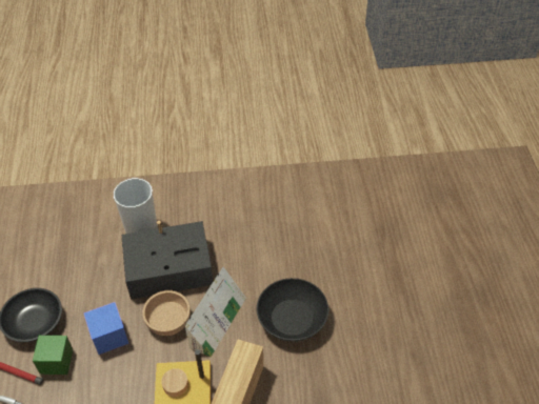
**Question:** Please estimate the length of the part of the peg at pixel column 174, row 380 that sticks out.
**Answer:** 1.3 cm

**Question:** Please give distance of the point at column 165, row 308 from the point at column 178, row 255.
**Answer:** 8.1 cm

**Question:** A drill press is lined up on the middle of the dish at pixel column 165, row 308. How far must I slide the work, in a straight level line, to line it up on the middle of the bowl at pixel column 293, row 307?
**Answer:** 17.9 cm

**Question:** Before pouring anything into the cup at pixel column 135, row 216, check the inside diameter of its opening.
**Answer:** 5.5 cm

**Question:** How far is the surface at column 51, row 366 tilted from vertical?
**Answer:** 1 degree

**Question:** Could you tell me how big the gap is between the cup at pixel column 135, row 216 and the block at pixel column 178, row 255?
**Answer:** 1.5 cm

